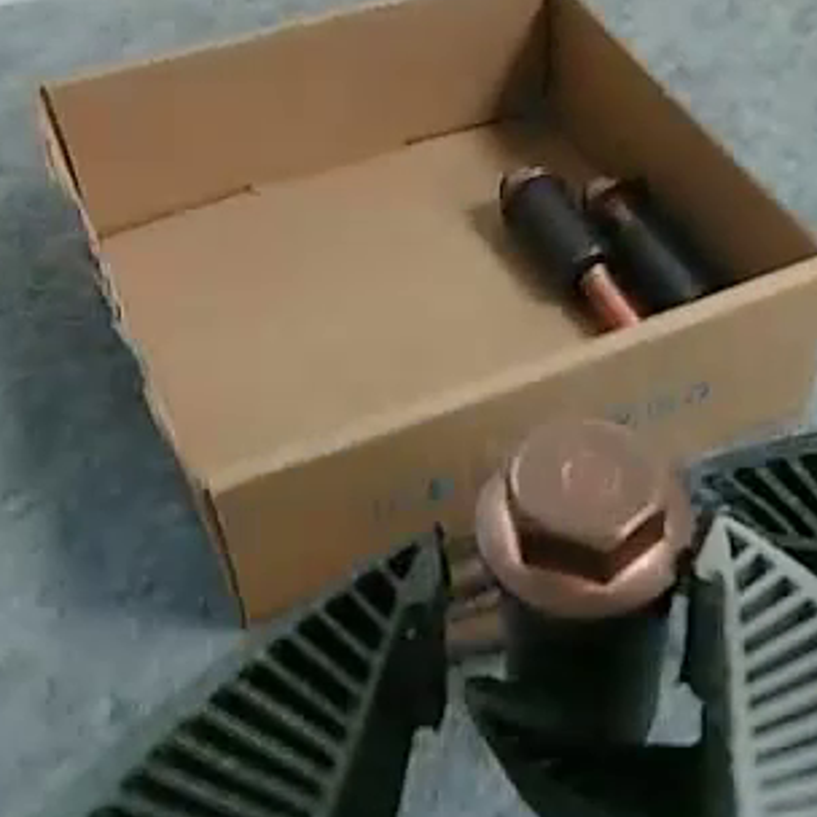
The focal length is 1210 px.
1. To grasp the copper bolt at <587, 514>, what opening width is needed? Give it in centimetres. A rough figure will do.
2cm
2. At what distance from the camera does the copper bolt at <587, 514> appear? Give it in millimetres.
111mm
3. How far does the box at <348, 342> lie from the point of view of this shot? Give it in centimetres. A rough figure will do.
31cm
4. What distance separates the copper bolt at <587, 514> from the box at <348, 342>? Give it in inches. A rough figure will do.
8in
